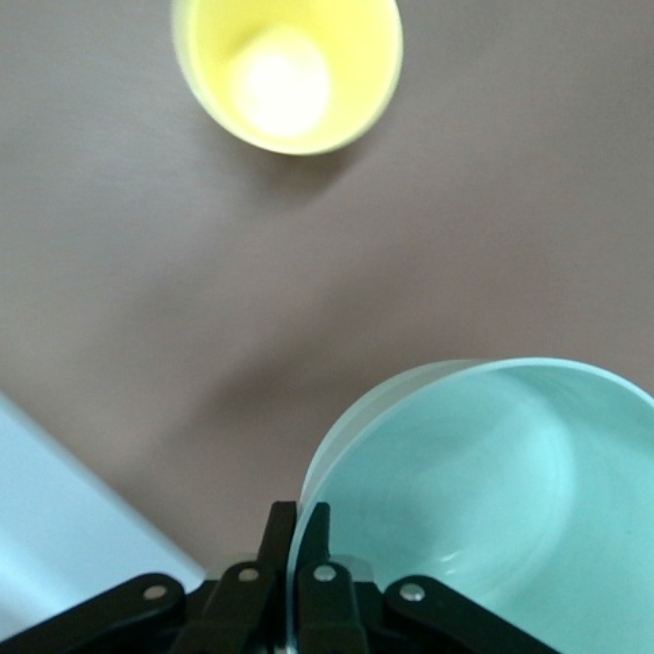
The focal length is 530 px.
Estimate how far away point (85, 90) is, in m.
0.240
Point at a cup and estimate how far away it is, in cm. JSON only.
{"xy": [288, 91], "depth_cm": 24.3}
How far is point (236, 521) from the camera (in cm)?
31.7
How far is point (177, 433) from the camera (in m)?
0.295
